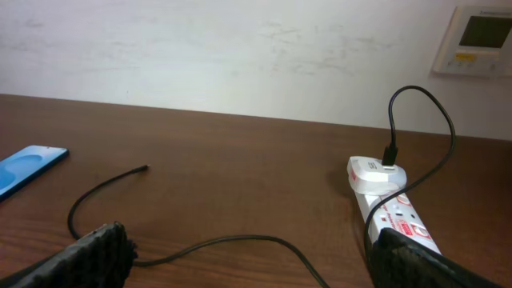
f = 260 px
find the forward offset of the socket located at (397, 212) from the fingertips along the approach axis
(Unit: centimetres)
18.8
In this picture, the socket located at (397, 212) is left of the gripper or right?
right
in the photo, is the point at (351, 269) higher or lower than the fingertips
lower
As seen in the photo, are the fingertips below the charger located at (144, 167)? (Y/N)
Y
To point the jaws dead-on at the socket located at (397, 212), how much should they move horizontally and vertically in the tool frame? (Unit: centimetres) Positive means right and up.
17.9, -14.3
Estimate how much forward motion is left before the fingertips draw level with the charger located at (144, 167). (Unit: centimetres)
29.1
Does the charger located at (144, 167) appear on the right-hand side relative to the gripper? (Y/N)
N
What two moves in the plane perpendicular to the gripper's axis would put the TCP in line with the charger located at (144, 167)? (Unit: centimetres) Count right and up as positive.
-17.9, -13.8
